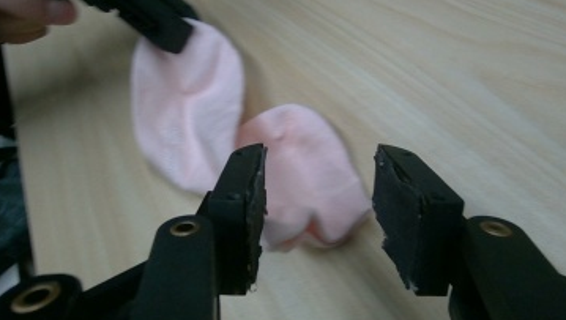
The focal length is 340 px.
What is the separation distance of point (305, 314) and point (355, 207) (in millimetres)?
47

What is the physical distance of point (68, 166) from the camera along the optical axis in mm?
226

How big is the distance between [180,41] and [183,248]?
0.16 meters

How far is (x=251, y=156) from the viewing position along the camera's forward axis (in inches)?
3.54

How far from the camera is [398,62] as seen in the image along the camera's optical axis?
0.17 m

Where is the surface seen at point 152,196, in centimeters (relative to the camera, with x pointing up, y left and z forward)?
(-2.0, 7.1, 19.0)

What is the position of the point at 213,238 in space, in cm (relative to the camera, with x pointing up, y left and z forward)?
(-1.5, 1.3, 6.5)

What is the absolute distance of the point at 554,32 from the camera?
0.15m

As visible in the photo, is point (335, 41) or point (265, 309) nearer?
point (265, 309)

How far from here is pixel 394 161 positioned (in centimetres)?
8.5

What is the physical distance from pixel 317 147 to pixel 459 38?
0.295 feet

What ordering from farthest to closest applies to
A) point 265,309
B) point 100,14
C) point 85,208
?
point 100,14 → point 85,208 → point 265,309

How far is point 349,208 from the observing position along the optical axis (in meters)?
0.14

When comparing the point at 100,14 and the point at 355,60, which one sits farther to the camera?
the point at 100,14

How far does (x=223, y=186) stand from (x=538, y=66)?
0.15 metres

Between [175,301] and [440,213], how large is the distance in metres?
0.05

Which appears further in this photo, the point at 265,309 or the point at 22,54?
the point at 22,54

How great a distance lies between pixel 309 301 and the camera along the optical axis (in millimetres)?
136

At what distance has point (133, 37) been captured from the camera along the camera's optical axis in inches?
10.71

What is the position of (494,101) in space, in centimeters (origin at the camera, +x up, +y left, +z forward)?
(2.5, -9.2, 14.5)

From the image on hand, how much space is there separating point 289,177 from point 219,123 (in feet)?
0.17

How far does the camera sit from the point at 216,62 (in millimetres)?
197

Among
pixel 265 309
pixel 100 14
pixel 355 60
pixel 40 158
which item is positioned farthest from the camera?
pixel 100 14
